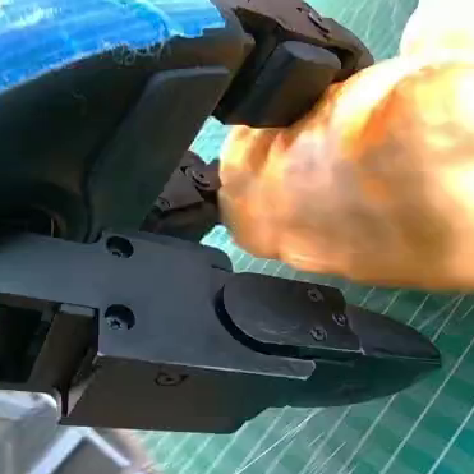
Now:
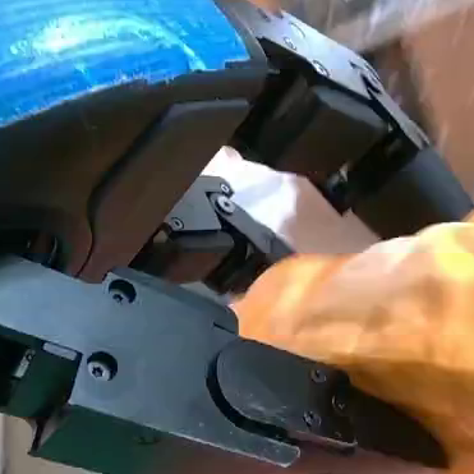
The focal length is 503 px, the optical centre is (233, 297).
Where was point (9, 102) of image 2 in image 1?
moved
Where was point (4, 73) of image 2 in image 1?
moved
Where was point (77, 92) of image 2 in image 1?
moved
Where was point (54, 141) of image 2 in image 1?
on the gripper
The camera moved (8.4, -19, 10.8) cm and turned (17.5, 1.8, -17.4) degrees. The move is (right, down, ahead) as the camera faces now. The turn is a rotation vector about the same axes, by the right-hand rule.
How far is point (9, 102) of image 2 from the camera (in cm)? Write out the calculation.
Same point in image 1: it moved, so can't triangulate
Depth by eye ≈ 5.3 cm
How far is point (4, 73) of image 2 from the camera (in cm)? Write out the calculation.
Same point in image 1: it moved, so can't triangulate
Depth by eye ≈ 5.3 cm
